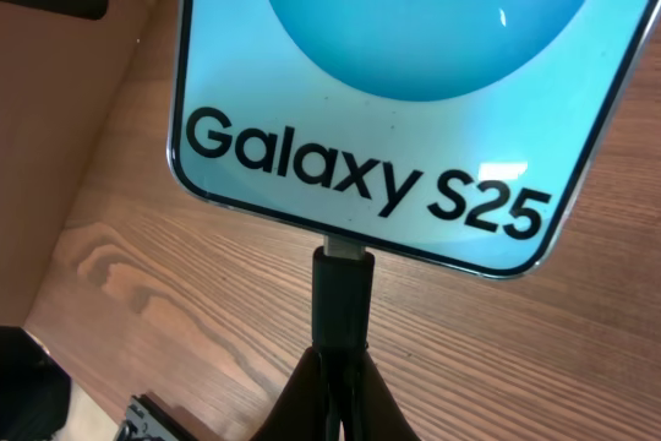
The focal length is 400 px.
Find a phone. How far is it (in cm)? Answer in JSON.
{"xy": [388, 123], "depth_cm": 6.4}
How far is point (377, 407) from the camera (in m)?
0.064
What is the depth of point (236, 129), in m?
0.068
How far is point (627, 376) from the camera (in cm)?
28.0
